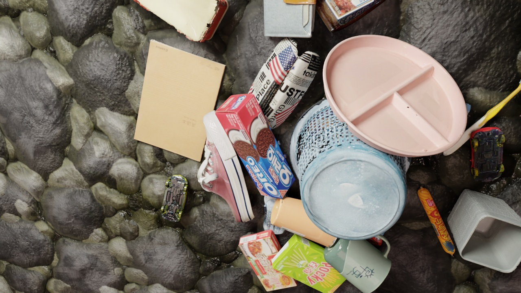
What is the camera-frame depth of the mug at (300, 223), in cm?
72.7
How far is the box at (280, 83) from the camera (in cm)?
67.3
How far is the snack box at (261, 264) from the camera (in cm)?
80.9
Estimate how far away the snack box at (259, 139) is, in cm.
68.0
